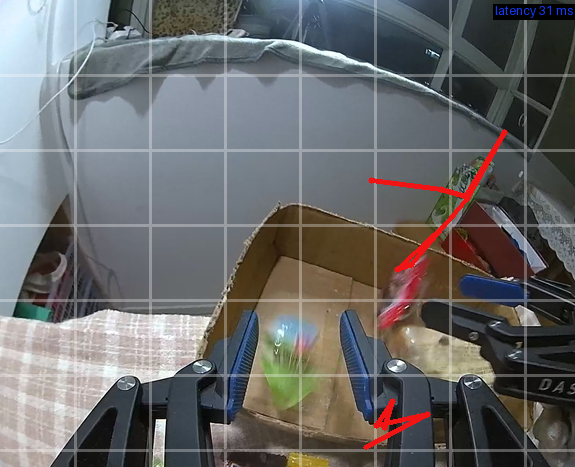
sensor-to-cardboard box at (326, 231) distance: 233 mm
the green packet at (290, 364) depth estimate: 163 mm
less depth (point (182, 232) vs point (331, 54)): Point (331, 54)
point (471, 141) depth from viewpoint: 632 mm
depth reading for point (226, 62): 400 mm
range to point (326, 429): 142 mm
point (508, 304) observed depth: 134 mm
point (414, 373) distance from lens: 67 mm
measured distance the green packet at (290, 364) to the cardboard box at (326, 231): 120 mm
